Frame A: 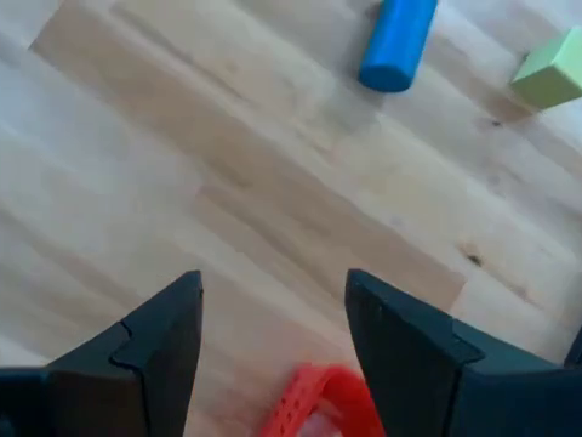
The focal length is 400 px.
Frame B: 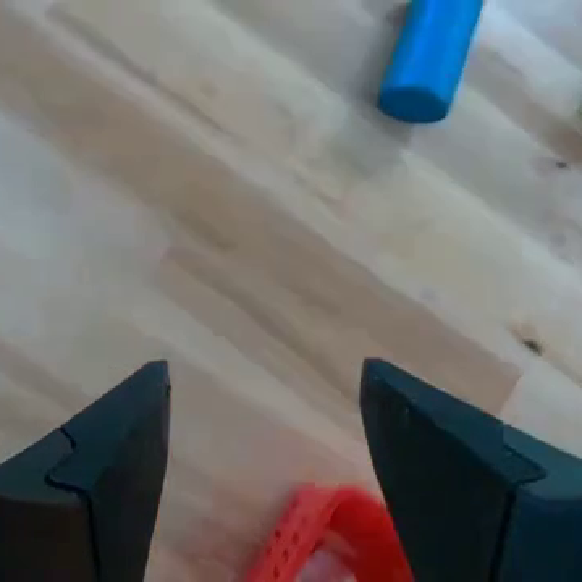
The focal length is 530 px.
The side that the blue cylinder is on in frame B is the right.
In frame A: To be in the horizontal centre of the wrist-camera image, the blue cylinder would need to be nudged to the left.
